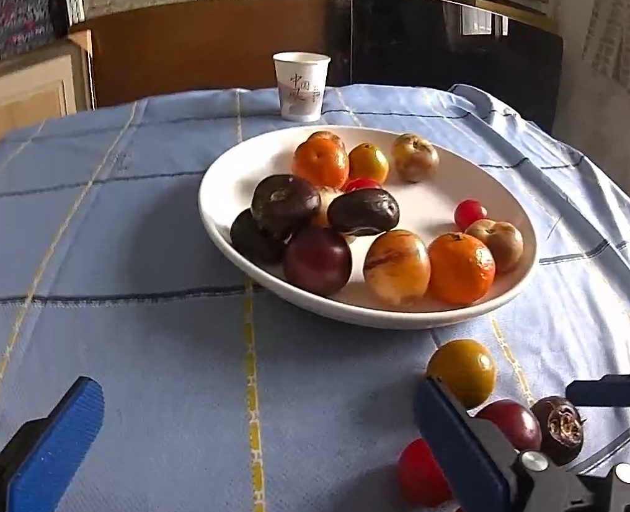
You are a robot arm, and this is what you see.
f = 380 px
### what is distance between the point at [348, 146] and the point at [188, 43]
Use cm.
The estimated distance from the point at [188, 43] to the point at [348, 146] is 99.8cm.

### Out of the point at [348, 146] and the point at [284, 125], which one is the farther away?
In terms of distance to the camera, between the point at [348, 146] and the point at [284, 125] the larger belongs to the point at [284, 125].

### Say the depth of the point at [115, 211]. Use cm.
The point at [115, 211] appears at a camera distance of 29.7cm.

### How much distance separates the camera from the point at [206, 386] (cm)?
Looking through the camera, the point at [206, 386] is about 18.3cm away.

